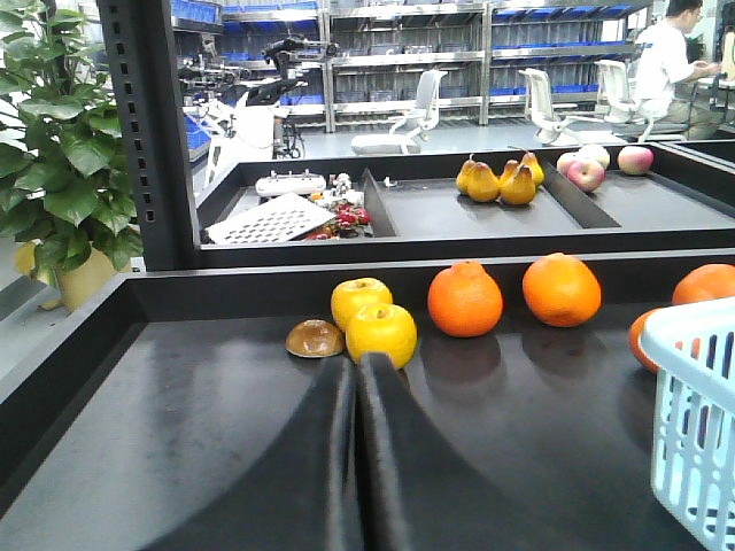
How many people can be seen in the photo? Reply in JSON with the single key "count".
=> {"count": 1}
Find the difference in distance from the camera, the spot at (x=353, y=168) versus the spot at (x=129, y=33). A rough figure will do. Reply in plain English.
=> The depth offset of the spot at (x=353, y=168) relative to the spot at (x=129, y=33) is 82 cm.
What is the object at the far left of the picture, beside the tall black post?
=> It is a leafy green plant in a yellowish pot.
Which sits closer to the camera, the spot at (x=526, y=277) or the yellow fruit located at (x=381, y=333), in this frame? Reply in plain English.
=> Comparing how far the spot at (x=526, y=277) and the yellow fruit located at (x=381, y=333) are from the camera, the nearer is the yellow fruit located at (x=381, y=333).
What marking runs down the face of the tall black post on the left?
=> A vertical line of small holes or dots runs down it.
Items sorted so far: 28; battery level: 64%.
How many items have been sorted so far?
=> 28 items
